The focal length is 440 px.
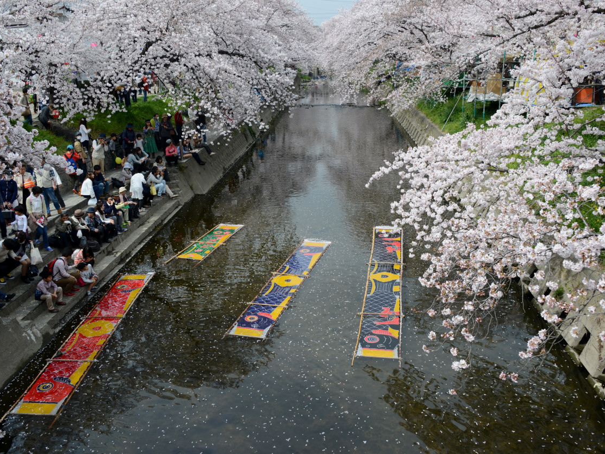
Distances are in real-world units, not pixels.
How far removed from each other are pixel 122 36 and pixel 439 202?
16.4 meters

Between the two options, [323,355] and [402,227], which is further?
[402,227]

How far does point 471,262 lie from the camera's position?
27.3 feet

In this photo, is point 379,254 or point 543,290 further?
point 379,254

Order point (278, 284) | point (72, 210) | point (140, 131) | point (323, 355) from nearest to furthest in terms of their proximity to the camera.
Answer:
1. point (323, 355)
2. point (278, 284)
3. point (72, 210)
4. point (140, 131)

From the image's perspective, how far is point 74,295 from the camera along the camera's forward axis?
11404 millimetres

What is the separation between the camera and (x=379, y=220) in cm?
1676

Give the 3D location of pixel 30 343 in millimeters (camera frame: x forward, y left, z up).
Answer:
(9599, 5866, -2523)

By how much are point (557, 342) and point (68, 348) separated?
1074cm

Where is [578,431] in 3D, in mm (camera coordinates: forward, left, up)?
(7311, -4688, -3467)

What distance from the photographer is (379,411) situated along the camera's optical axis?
7880mm

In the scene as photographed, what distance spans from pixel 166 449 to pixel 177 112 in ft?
58.2

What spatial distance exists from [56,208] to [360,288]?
32.7 feet

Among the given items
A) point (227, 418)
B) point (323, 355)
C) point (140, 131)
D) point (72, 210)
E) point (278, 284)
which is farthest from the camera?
point (140, 131)

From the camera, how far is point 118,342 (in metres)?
9.99

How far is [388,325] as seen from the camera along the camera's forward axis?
10260 millimetres

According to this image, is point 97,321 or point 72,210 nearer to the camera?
point 97,321

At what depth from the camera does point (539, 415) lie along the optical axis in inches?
301

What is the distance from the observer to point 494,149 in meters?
9.39

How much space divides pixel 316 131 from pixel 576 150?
27611mm

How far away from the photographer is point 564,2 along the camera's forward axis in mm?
9232

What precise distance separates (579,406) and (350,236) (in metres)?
8.86

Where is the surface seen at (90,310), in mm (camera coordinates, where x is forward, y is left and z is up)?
(11253, 5391, -2118)
